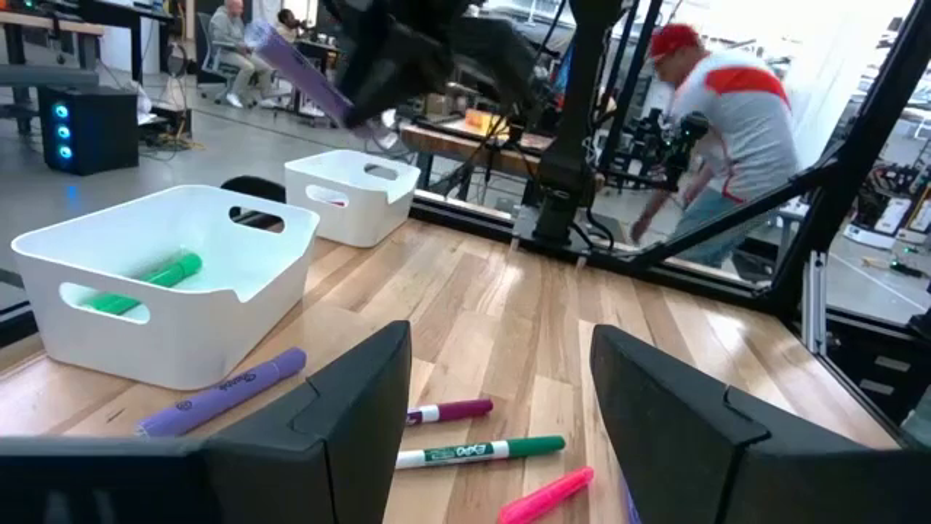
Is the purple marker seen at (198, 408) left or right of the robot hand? left
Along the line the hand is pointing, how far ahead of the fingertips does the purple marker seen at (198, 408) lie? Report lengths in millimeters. 145 mm
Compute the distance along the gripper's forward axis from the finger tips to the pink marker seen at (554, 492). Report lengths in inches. 5.3 in
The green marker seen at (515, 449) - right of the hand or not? yes
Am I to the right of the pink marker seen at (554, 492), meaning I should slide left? no
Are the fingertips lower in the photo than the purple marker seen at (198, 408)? no
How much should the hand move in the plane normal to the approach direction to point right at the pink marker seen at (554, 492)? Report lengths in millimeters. right: 44 mm, down: 182 mm
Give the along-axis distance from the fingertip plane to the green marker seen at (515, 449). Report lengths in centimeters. 16.8 cm
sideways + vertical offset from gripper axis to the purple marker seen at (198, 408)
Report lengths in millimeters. left: 178 mm, down: 127 mm
